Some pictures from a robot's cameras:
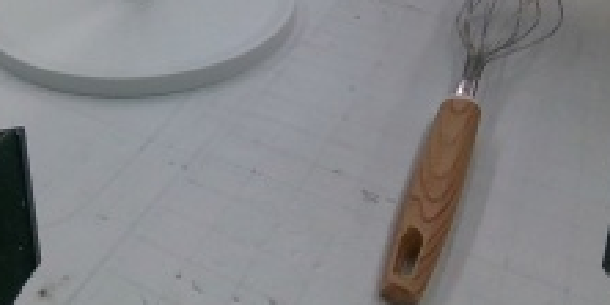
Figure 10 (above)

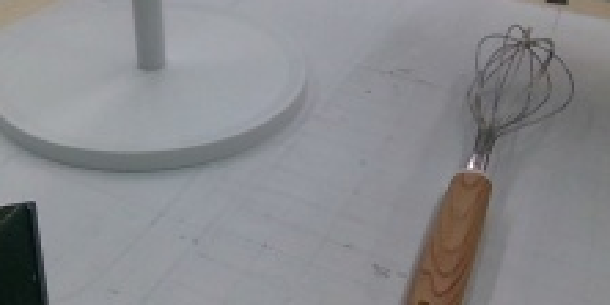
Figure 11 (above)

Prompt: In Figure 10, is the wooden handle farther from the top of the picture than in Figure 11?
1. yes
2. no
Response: 2

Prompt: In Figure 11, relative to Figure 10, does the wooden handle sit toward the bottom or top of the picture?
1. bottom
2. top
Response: 1

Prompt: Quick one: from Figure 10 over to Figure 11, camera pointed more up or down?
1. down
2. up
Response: 2

